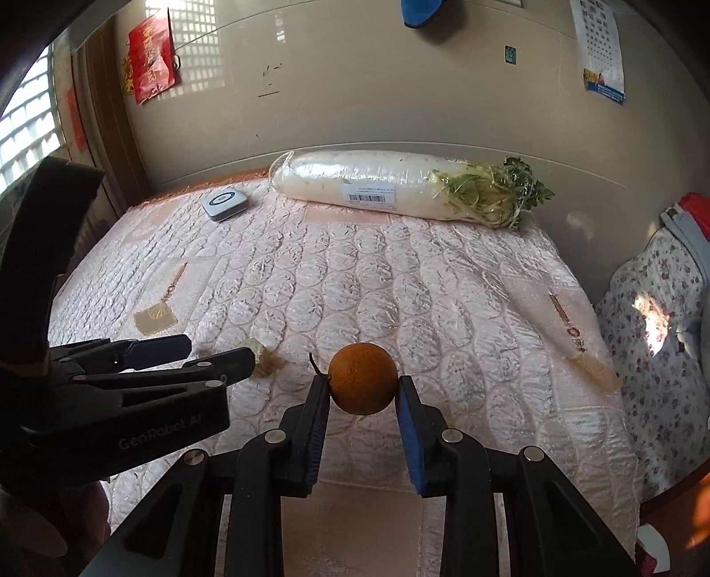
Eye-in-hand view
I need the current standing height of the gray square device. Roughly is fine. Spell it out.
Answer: Two centimetres.
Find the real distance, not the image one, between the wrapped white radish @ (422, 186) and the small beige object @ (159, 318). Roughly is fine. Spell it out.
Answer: Twenty-nine centimetres.
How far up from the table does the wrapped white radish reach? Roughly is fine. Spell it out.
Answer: Seven centimetres.
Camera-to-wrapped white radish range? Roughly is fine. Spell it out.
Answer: Twenty-four centimetres.
